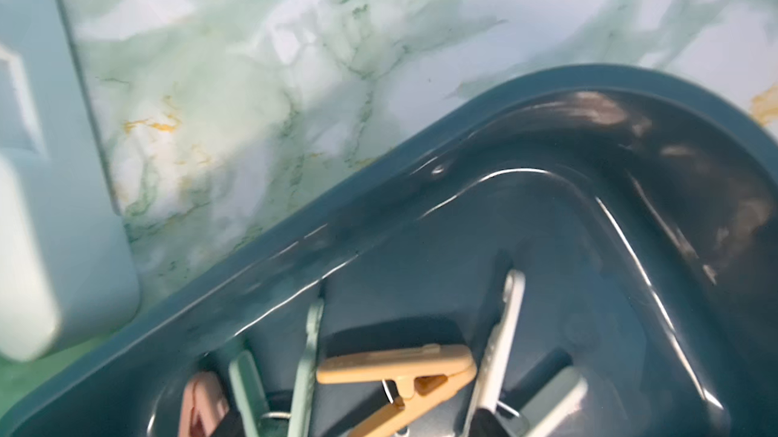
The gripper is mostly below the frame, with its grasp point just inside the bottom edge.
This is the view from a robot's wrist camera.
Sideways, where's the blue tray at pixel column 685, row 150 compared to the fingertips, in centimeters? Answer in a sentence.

The left-right offset of the blue tray at pixel column 685, row 150 with respect to the end effector is 8.5 cm to the right.

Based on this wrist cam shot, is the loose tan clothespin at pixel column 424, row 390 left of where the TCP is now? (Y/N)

N.

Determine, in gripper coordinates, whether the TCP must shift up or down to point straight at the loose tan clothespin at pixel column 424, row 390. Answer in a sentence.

In the end effector's frame, the vertical direction toward the loose tan clothespin at pixel column 424, row 390 is down.

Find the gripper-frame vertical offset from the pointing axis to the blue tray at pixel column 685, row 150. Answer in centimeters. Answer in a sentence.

The gripper's vertical error to the blue tray at pixel column 685, row 150, expressed in its own frame, is 5.3 cm up.

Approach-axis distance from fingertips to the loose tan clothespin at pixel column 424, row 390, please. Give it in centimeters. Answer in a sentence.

Counting only the direction the gripper points, the loose tan clothespin at pixel column 424, row 390 is ahead of the jaw tips by 4.2 cm.

